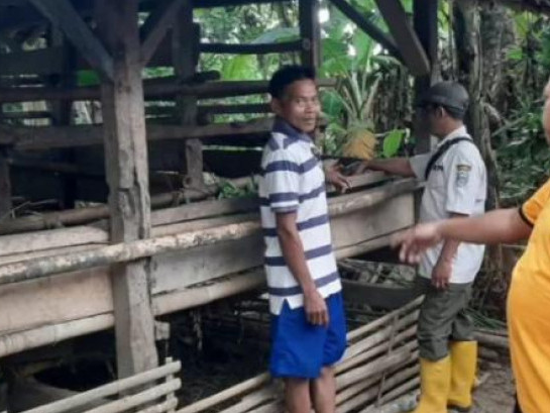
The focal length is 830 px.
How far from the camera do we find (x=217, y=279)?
12.5ft

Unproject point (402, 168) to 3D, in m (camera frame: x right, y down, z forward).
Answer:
(0.75, -0.23, 4.88)

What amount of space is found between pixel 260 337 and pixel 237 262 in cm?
195

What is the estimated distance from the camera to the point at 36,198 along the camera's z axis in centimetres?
645

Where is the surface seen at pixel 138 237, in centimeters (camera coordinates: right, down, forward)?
(-55, 13, 330)

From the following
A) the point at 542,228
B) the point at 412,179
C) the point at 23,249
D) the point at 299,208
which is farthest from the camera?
the point at 412,179

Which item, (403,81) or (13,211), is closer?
(13,211)

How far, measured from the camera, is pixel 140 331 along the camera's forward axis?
11.0 ft

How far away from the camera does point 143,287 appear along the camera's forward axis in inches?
132

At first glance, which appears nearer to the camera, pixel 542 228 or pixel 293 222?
pixel 542 228

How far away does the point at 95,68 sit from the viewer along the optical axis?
3145mm

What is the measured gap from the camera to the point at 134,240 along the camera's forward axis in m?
3.27

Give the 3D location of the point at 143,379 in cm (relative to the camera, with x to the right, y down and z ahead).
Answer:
(-53, 69, 331)

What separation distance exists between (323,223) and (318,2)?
2.92 m

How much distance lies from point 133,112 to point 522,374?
173 cm

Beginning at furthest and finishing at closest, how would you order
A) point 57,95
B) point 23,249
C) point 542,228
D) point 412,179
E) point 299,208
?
point 412,179 > point 57,95 > point 299,208 > point 23,249 > point 542,228

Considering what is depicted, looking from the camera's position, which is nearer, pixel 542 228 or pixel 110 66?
pixel 542 228

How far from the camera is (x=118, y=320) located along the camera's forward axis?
3.35 meters

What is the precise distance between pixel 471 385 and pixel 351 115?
4222 millimetres

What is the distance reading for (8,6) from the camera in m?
6.02

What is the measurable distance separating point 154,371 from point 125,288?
1.20ft

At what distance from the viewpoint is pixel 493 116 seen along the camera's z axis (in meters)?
6.99

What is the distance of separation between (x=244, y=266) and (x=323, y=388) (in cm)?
68
